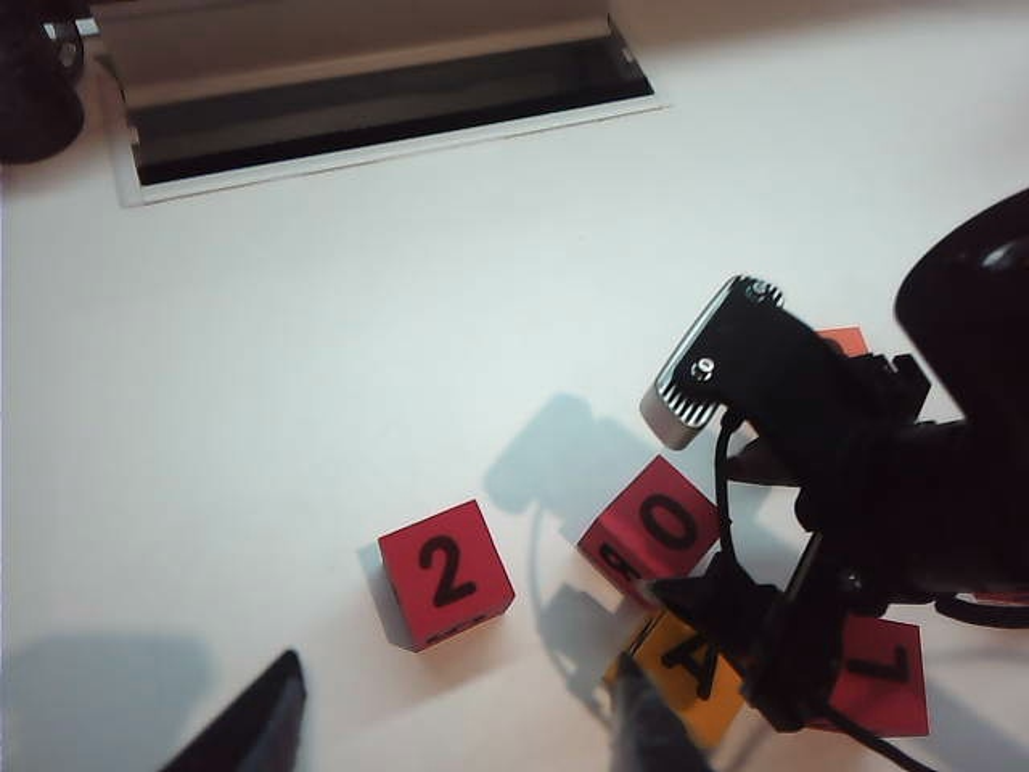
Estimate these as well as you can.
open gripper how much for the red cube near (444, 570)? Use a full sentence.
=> The width across the red cube near (444, 570) works out to 0.049 meters.
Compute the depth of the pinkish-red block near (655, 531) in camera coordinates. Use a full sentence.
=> The distance between the lens and the pinkish-red block near (655, 531) is 0.365 meters.
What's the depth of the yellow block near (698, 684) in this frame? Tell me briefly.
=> The depth at the yellow block near (698, 684) is 0.336 meters.
